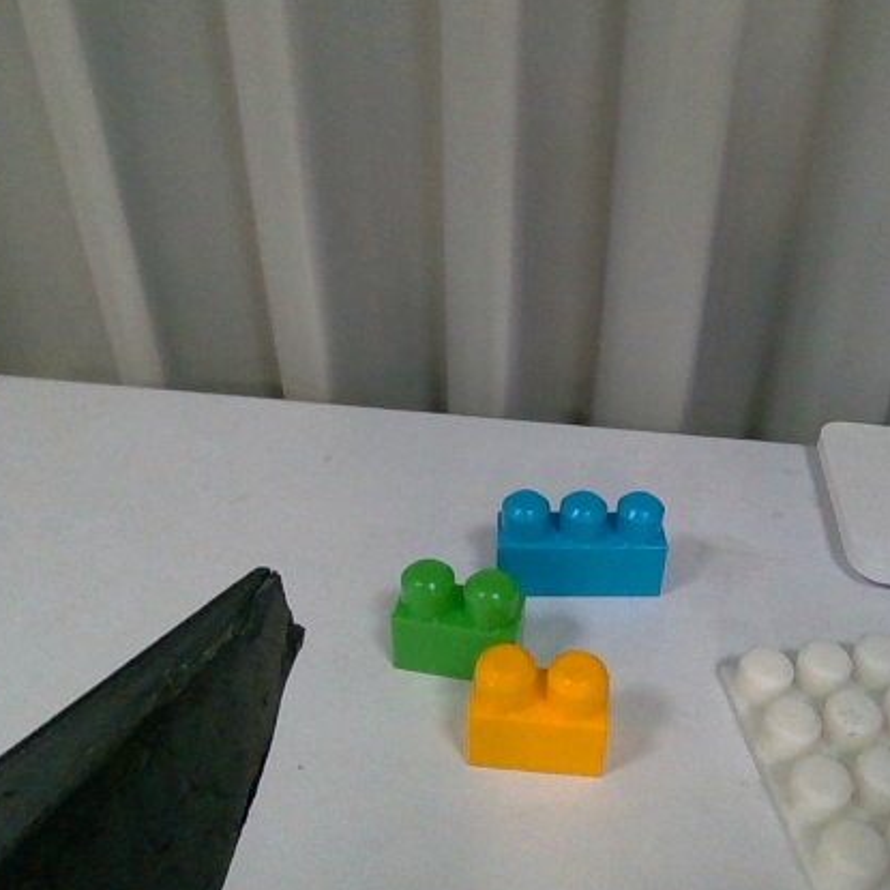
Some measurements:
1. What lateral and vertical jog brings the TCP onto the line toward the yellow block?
left 1.6 cm; down 23.4 cm
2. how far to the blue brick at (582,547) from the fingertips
38.4 cm
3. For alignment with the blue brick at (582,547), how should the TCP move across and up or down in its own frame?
right 0.6 cm; down 22.7 cm
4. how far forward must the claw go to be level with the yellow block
19.2 cm
